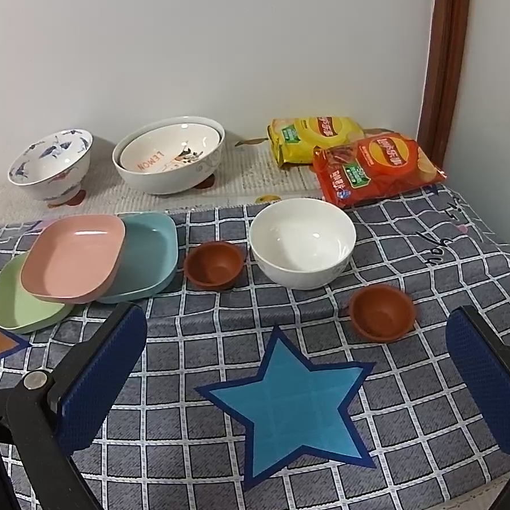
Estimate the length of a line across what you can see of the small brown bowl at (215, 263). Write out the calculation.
Real span ≈ 7.0 cm
Edges: (184, 266), (242, 266)
Span in pixels = 242 − 184 = 58 px
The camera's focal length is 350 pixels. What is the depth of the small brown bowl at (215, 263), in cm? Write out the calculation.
Depth = focal length × real span / span in pixels = 350 × 7.0 / 58 = 42.2 cm
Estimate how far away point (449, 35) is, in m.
0.59
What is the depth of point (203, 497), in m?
0.22
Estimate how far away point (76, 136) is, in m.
0.57
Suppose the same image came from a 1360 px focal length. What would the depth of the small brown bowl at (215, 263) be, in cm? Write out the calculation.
Depth = focal length × real span / span in pixels = 1360 × 7.0 / 58 = 164.1 cm
